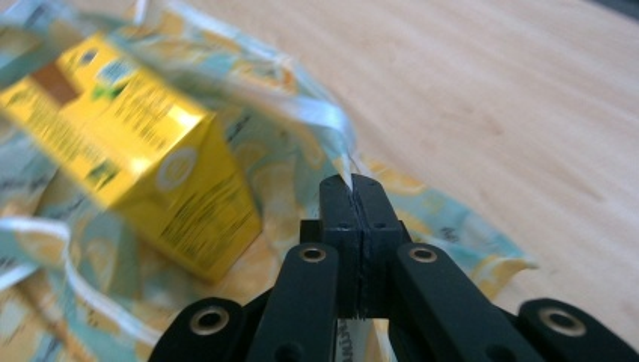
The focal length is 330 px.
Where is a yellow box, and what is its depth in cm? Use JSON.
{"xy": [131, 139], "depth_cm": 9.7}
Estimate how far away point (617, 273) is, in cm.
18.0
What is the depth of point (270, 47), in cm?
26.8
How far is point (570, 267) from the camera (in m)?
0.182
